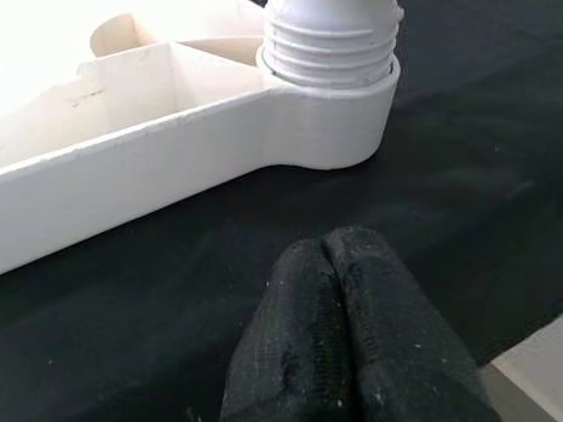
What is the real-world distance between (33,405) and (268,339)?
98 mm

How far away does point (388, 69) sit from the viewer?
19.4 cm

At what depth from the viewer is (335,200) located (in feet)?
0.640

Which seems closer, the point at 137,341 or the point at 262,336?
the point at 262,336

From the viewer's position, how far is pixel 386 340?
0.209ft

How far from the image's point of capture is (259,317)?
72mm

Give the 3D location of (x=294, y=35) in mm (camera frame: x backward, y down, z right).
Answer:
(-177, -63, 5)

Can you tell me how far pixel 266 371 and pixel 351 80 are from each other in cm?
14.4

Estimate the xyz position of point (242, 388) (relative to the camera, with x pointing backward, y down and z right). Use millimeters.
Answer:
(-63, 23, -5)

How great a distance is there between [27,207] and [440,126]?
0.183 m

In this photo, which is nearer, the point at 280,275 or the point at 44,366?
the point at 280,275

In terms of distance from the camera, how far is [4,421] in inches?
5.10

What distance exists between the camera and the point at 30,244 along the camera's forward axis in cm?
16.0

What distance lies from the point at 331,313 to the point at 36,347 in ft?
0.363

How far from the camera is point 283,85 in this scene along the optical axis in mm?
187

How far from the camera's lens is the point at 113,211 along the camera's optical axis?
171 millimetres

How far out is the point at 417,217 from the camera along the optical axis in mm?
190

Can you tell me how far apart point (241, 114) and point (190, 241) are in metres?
0.050

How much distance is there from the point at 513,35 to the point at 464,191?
7.37 inches

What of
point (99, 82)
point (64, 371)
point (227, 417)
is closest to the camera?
point (227, 417)

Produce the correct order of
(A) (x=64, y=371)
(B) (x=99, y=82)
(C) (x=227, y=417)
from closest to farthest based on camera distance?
(C) (x=227, y=417), (A) (x=64, y=371), (B) (x=99, y=82)

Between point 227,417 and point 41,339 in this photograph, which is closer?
point 227,417

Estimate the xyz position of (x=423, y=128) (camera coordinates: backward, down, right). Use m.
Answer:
(-0.238, -0.040, 0.069)
